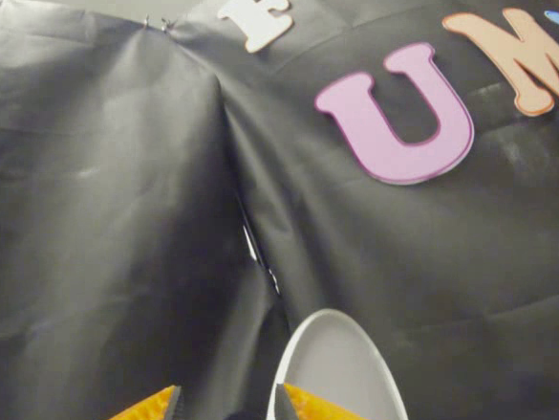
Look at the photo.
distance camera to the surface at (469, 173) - 44.5 centimetres.
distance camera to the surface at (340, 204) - 54.1 centimetres.
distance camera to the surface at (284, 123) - 64.2 centimetres.
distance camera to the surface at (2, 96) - 35.9 centimetres.
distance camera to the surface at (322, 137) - 58.4 centimetres.
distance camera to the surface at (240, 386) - 42.2 centimetres.
